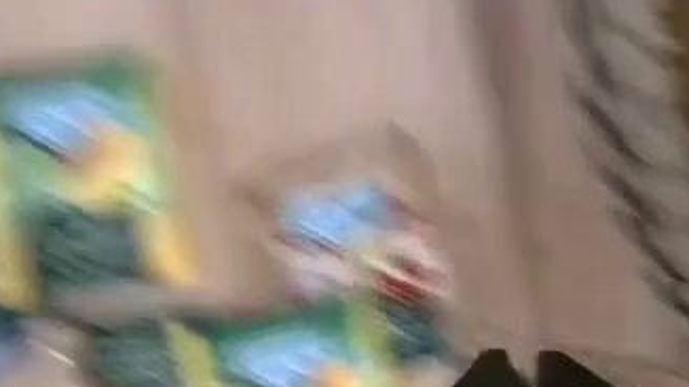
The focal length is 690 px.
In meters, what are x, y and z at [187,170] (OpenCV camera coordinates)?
(-0.050, -0.007, 0.240)

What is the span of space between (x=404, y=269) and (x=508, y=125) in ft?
0.191

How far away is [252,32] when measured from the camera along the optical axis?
237 millimetres

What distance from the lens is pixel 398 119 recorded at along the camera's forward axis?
229 mm

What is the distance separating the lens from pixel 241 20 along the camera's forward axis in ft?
0.781

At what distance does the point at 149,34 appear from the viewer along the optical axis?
243 millimetres

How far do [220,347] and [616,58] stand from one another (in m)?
0.159

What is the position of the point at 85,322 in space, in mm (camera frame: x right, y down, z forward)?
(-84, 44, 242)

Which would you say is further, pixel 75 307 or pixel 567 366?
pixel 75 307

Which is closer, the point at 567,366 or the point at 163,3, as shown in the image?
the point at 567,366

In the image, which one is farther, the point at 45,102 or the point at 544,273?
the point at 45,102

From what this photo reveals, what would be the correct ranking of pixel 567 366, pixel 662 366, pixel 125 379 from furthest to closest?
pixel 125 379 > pixel 662 366 > pixel 567 366

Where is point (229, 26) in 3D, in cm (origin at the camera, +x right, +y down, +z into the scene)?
(-3.6, -5.3, 23.9)

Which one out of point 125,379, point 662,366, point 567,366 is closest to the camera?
point 567,366

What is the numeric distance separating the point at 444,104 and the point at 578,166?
0.048m

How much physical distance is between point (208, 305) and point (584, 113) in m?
0.140

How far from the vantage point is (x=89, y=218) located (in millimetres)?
242

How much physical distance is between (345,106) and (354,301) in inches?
2.51

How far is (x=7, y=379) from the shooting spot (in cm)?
24.8

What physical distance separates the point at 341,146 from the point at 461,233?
0.049 metres

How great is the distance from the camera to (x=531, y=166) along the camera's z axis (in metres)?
0.221

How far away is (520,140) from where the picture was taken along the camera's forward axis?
0.222m

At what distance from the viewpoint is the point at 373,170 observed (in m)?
0.228
